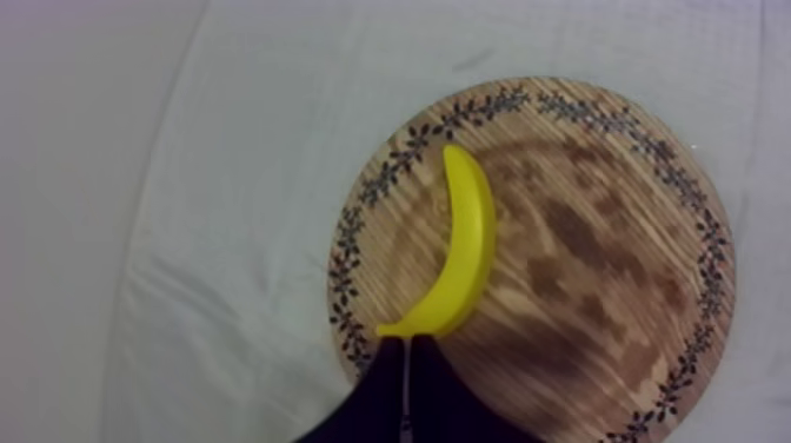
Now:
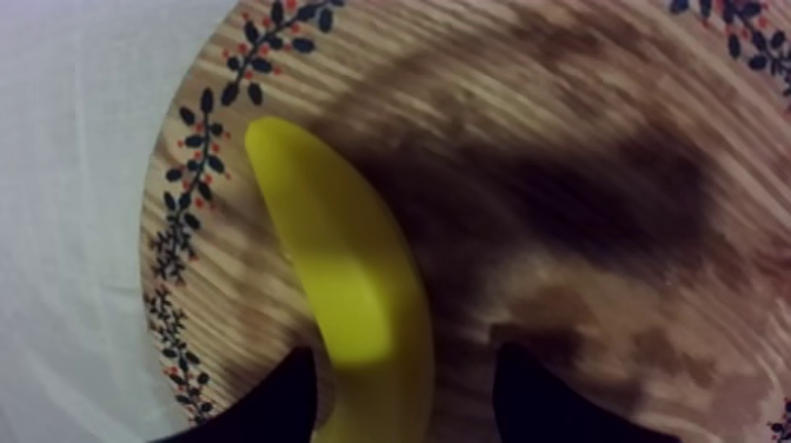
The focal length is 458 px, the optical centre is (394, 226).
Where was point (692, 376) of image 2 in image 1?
[612, 333]
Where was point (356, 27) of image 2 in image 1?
[501, 123]
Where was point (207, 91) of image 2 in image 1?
[426, 124]
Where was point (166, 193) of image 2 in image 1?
[385, 162]
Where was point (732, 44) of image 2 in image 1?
[656, 170]
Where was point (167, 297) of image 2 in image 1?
[359, 212]
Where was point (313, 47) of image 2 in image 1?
[481, 125]
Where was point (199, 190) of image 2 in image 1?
[404, 166]
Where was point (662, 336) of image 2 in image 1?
[598, 301]
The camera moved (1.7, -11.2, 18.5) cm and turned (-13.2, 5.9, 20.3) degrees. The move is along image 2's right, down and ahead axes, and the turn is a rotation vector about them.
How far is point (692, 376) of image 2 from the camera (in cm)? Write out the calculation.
In image 1: (612, 333)
Lens distortion: too large to triangulate
Depth ≈ 15.1 cm
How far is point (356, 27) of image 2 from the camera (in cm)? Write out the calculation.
In image 1: (501, 123)
Lens distortion: too large to triangulate
Depth ≈ 14.3 cm
